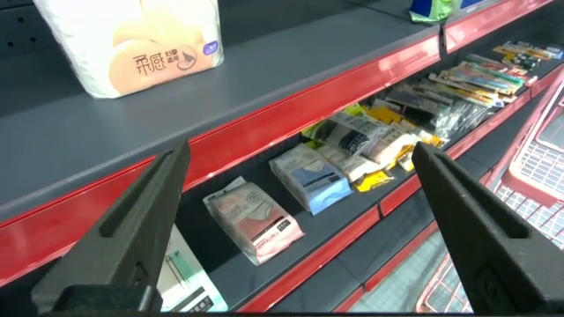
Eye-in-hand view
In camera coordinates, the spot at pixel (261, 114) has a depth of 286 mm.
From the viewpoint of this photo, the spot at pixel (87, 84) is 299 mm away.
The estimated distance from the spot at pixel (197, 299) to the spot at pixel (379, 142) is 561 mm.
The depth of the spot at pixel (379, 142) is 768 mm.
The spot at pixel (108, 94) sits 301 mm from the camera.
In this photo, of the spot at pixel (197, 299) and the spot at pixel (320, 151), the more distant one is the spot at pixel (320, 151).
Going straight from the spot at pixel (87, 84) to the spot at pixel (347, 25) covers 349 mm.
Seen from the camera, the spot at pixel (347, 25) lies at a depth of 434 mm.
